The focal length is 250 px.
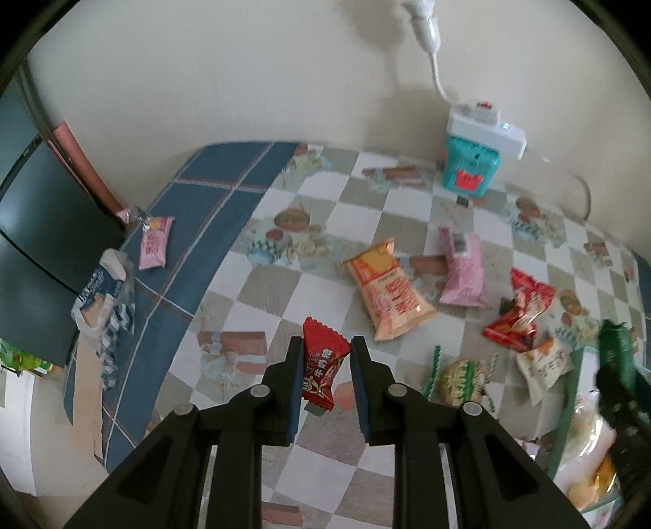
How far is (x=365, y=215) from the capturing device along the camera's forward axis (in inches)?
12.84

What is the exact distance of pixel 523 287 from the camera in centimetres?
20.6

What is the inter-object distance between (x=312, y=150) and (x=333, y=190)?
0.377ft

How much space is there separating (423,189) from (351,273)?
0.18 m

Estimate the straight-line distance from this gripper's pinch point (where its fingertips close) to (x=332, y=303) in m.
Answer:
0.14

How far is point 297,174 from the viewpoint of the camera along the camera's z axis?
1.256 feet

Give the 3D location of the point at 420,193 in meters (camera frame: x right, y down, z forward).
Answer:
(0.142, -0.128, 0.336)

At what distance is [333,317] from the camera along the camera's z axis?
10.49 inches

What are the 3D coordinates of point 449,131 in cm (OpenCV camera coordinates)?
(17.0, -20.2, 26.6)

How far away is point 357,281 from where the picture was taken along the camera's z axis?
0.26 metres

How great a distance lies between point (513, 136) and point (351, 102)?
25.3 cm

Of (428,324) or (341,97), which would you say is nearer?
(428,324)

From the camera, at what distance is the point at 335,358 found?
0.12 metres

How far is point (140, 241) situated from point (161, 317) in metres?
0.19

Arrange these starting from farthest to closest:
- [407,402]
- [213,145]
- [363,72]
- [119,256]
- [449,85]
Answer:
[213,145], [119,256], [363,72], [449,85], [407,402]

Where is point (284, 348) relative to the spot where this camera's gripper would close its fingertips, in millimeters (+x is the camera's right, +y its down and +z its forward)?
(-42, 38, 126)

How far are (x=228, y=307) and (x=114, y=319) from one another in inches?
6.66

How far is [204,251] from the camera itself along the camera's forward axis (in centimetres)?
33.4

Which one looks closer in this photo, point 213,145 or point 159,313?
point 159,313

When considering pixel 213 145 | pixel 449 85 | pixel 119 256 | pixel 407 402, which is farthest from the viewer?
pixel 213 145

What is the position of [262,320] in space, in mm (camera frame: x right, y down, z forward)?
(-70, 47, 274)

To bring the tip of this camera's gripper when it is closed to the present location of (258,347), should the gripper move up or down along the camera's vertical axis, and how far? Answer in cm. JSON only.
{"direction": "down", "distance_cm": 3.9}

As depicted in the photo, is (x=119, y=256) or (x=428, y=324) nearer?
(x=428, y=324)

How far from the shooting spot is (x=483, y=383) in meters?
0.19

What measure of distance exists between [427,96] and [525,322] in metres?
0.33

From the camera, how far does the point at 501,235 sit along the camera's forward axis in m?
0.29

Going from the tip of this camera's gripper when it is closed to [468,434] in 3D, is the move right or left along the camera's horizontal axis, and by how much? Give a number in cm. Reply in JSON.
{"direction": "right", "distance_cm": 4.0}
